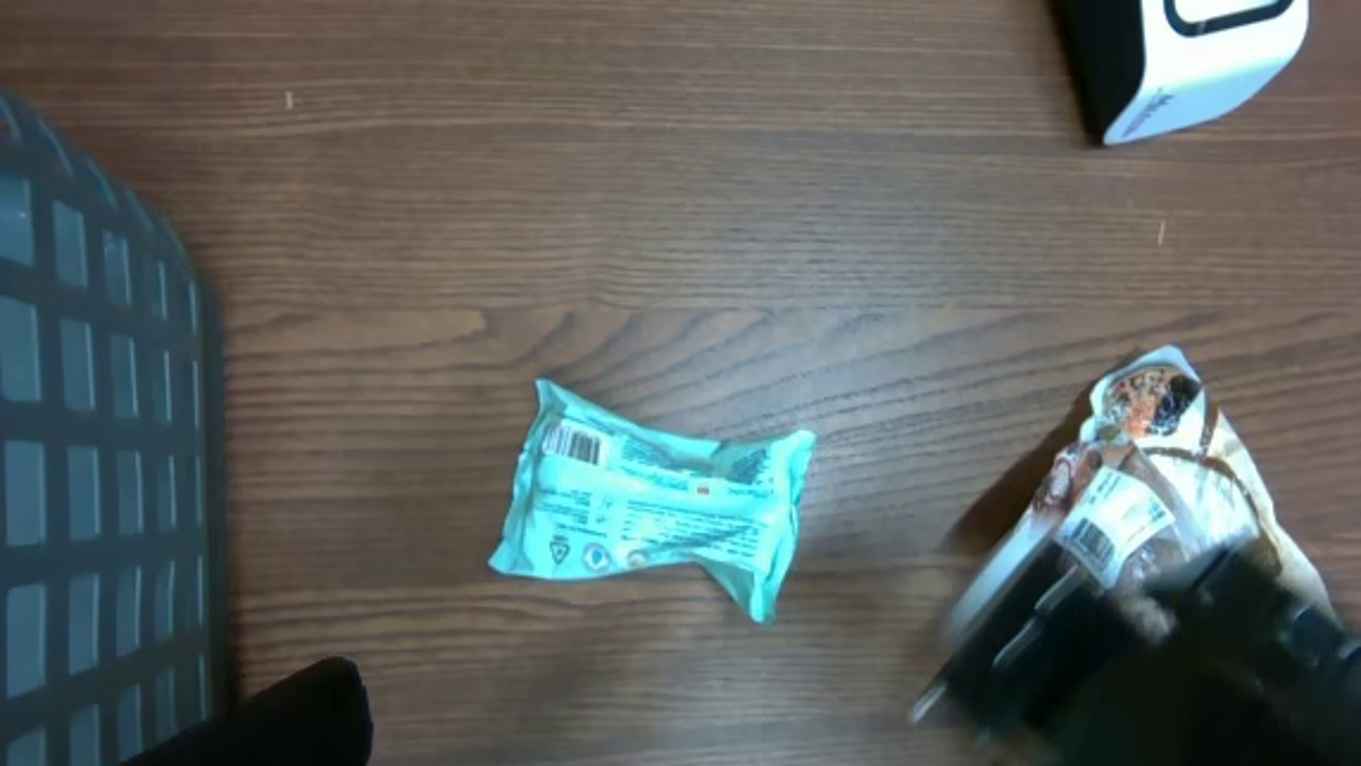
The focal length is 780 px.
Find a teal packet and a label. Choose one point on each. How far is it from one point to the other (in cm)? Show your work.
Teal packet: at (636, 498), depth ≈ 32.6 cm
Label: at (1119, 515), depth ≈ 35.0 cm
Gap in the image plane ≈ 21.5 cm
Depth gap = 35.0 - 32.6 = 2.4 cm
Straight-line distance = sqrt(gap in the image plane^2 + depth gap^2) = sqrt(21.5^2 + 2.4^2) = 21.6 cm
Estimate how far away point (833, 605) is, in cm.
36.6
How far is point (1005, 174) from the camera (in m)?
0.40
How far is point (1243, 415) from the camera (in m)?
0.41
